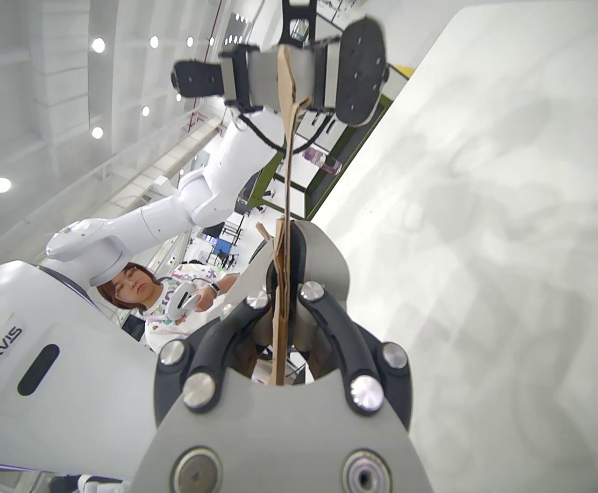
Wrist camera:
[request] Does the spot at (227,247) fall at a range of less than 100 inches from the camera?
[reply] No
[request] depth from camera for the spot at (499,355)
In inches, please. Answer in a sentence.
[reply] By my estimate, the spot at (499,355) is 6.3 inches from the camera.
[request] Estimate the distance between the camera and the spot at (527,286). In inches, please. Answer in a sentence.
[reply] In this image, the depth of the spot at (527,286) is roughly 6.3 inches.
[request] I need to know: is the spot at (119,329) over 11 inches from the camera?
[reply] Yes
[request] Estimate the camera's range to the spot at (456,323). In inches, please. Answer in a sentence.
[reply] The distance from the camera to the spot at (456,323) comes out to 8.0 inches.
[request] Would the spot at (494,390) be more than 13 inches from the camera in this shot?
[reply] No
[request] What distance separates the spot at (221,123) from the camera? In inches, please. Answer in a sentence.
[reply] The estimated depth of the spot at (221,123) from the camera is 216.1 inches.
